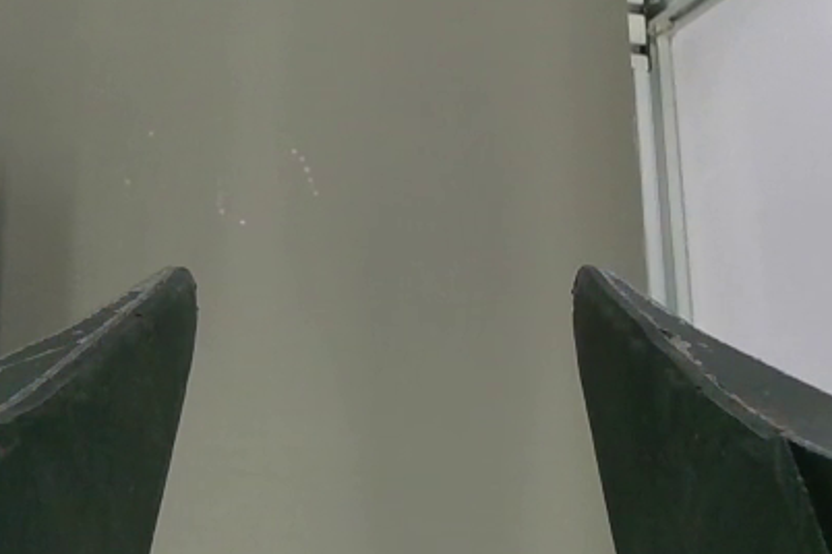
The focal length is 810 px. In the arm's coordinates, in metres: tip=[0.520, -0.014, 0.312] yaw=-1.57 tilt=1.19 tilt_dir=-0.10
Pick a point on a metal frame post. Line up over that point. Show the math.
Metal frame post: at (652, 147)
Going straight down, the gripper lands at: (246, 377)
Error right in the picture ≈ 0.250 m
Error up in the picture ≈ 0.150 m
Picture right, in the arm's axes = (cos(yaw), sin(yaw)) = (cos(-1.57), sin(-1.57)) = (0.001, -1.000)
Picture up, in the arm's axes = (-sin(yaw), cos(yaw)) = (1.000, 0.001)
Move = error right × picture right + error up × picture up = 0.250 × (0.001, -1.000) + 0.150 × (1.000, 0.001) = (0.150, -0.250) m
New position = tip + move = (0.520, -0.014) + (0.150, -0.250) = (0.670, -0.264) m
Length of the move = √(0.150² + (-0.250)²) = 0.292 m
Already lined up (within 0.02 m)? 0.292 ≥ 0.02, so no
